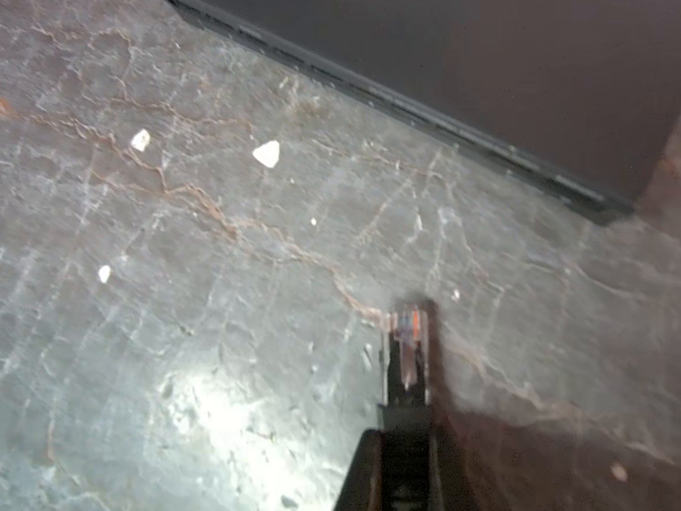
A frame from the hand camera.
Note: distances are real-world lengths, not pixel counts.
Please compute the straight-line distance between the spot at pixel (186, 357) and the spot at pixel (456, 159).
Around 97 millimeters.
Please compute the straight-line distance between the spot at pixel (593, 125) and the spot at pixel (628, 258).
Around 37 millimeters.
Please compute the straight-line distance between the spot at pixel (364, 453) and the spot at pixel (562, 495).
Around 49 millimeters.
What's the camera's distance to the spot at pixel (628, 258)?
Around 93 millimeters.
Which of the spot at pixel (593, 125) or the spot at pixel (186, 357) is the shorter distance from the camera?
The spot at pixel (593, 125).
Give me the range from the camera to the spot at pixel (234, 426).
Around 118 millimeters.
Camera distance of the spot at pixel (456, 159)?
Around 112 millimeters.
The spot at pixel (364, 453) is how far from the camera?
Around 87 millimeters.
